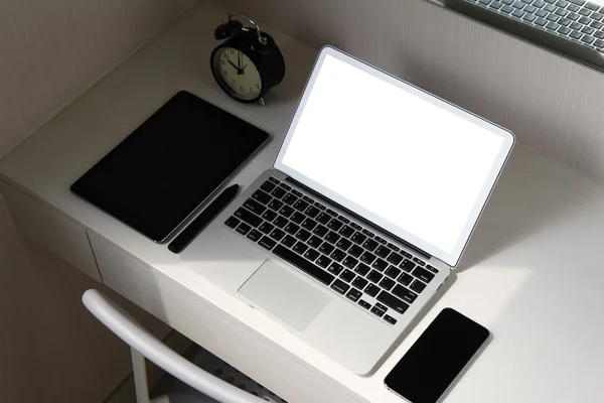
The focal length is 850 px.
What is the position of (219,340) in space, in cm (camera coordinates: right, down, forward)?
(-11, 18, 111)

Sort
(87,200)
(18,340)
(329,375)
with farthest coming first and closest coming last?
1. (18,340)
2. (87,200)
3. (329,375)

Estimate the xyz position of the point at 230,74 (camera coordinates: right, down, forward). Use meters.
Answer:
(-0.11, -0.19, 1.25)

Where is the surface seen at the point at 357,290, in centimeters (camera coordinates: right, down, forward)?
(7, 11, 104)

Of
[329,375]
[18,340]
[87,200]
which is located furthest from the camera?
[18,340]

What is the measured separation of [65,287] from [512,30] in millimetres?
834

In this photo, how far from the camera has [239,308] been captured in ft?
3.42

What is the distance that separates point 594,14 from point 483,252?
0.32 m

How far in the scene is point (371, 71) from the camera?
1080mm

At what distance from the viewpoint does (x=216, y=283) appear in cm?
106

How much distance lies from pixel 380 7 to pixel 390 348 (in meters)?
0.49

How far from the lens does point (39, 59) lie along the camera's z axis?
1.18 metres

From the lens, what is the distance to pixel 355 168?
112 centimetres

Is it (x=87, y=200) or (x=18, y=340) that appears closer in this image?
(x=87, y=200)

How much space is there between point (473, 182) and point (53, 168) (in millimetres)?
578

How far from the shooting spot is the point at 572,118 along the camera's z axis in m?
1.13

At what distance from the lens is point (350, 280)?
1.05 metres

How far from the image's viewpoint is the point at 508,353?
0.99 m

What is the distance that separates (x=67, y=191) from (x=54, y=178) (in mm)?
31

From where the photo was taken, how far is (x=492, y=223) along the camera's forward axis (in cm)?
112

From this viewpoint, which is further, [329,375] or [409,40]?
[409,40]

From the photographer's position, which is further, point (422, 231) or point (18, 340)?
point (18, 340)

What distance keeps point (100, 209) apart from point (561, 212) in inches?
24.2
